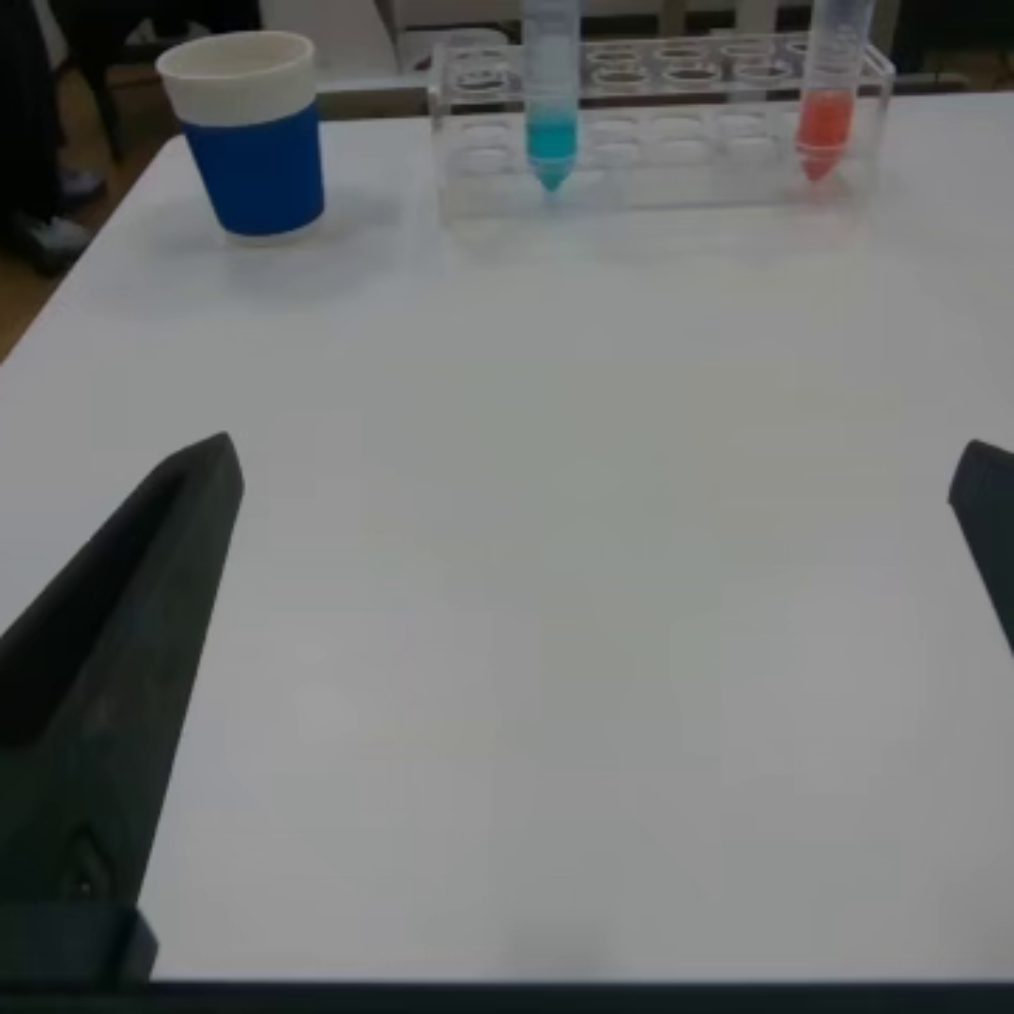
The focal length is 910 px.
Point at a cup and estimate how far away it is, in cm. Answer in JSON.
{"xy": [254, 122], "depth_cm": 44.1}
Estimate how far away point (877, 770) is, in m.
0.250
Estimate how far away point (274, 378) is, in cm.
39.8
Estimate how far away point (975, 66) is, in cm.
279.4
